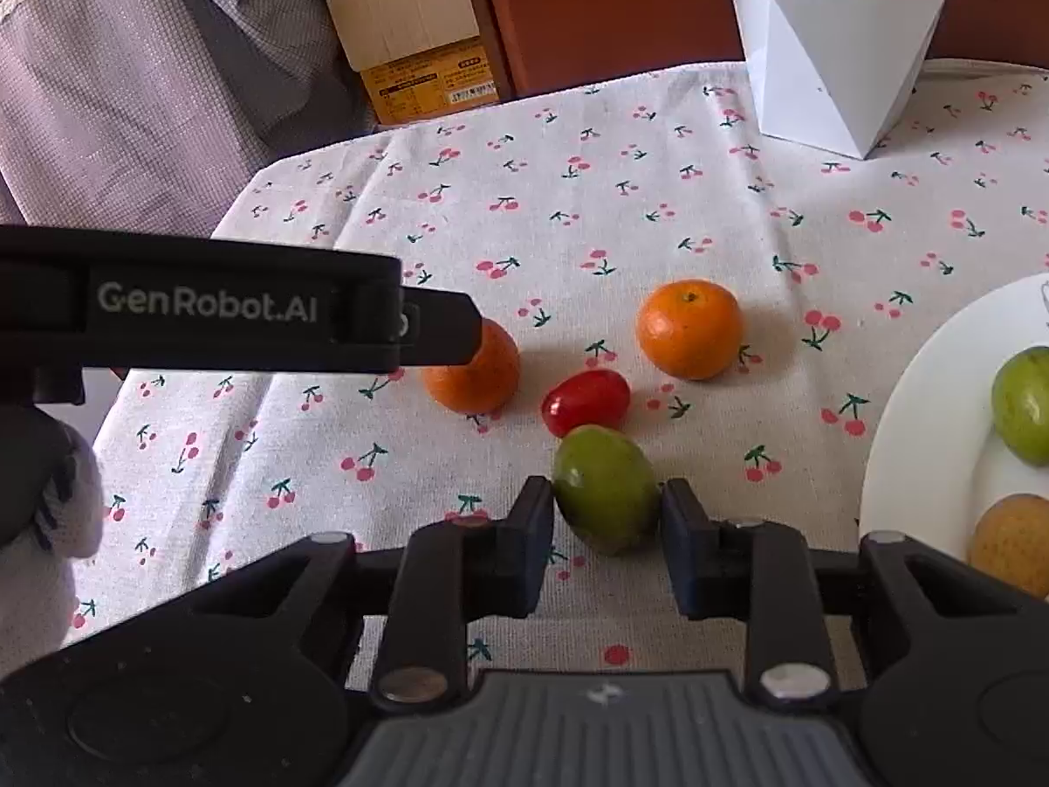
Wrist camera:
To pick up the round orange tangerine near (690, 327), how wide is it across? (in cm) about 3.4cm
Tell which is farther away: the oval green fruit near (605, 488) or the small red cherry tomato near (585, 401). the small red cherry tomato
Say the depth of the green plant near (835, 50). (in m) about 0.244m
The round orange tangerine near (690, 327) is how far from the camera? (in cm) about 19.4cm
